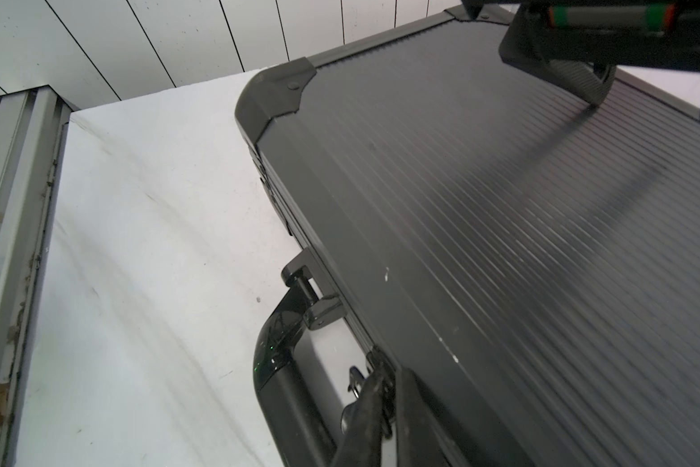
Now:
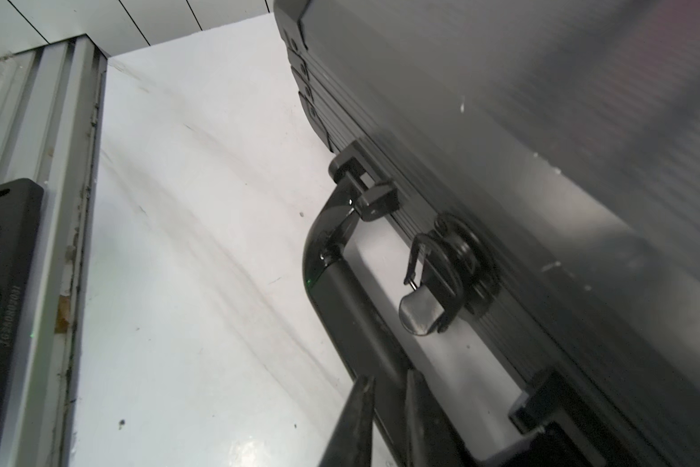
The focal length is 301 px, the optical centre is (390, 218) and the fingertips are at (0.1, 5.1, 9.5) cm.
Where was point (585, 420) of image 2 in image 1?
out of view
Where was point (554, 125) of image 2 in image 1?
[457, 303]
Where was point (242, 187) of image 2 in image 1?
[200, 267]
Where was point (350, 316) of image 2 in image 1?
[296, 425]
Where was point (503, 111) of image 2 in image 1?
[418, 289]
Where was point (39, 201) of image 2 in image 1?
out of view
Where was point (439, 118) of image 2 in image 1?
[367, 278]
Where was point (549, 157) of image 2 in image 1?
[450, 343]
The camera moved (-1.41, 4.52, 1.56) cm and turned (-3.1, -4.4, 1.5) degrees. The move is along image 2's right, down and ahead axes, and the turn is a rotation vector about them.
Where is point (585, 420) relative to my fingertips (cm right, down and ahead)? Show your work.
Match in image 1: out of view, so can't triangulate
Depth by eye ~ 8.3 cm
Right of the camera ~ 5.4 cm
Down from the camera ~ 5.2 cm
Offset = (right, down, depth) - fingertips = (5.4, 5.2, 8.3) - (0.1, 5.1, 9.5) = (5.3, 0.1, -1.2) cm
Would the fingertips close on that exact spot? no
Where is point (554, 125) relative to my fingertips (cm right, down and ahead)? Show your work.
Match in image 1: (457, 303)
Lens distortion: small, but non-square pixels can throw off triangulation
Depth by eye ~ 8.0 cm
Right of the camera ~ 4.4 cm
Down from the camera ~ -2.3 cm
Offset = (right, down, depth) - fingertips = (4.4, -2.3, 8.0) - (0.1, 5.1, 9.5) = (4.3, -7.4, -1.5) cm
Would the fingertips close on that exact spot? no
